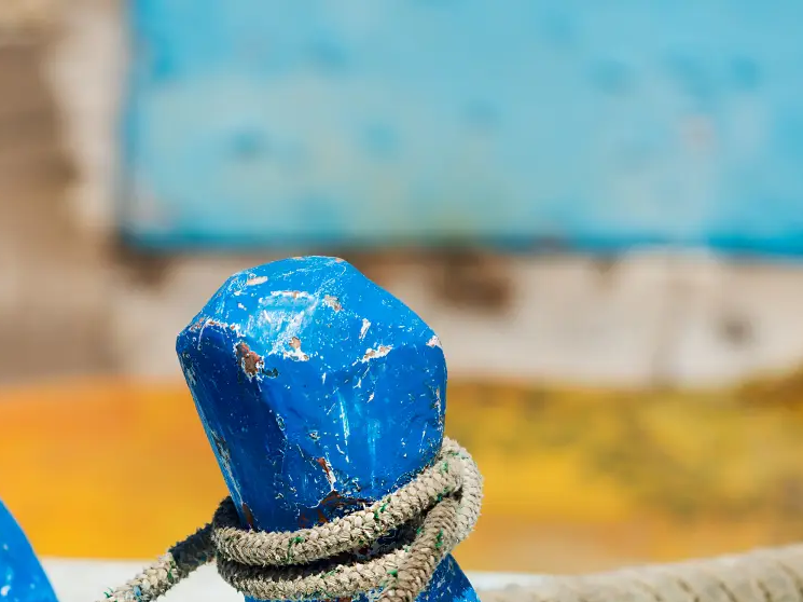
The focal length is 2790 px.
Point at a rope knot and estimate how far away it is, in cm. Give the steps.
Position in the image: (350, 536)
Endpoints: (224, 577), (480, 494)
Size in the image = sqrt((480 - 224)**2 + (577 - 494)**2) = 269 px
Real size ~ 9.8 cm
Depth = focal length * real size / size in the image = 2790 * 9.8 / 269 = 101.6 cm
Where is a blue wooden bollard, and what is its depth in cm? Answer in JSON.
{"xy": [323, 459], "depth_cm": 101.4}
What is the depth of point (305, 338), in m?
1.006
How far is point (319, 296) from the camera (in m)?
1.015
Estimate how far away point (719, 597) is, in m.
1.339
